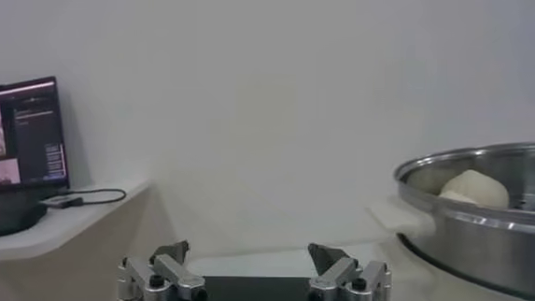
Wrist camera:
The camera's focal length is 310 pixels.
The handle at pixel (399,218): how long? 6.8 centimetres, roughly.
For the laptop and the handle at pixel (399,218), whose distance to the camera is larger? The laptop is deeper.
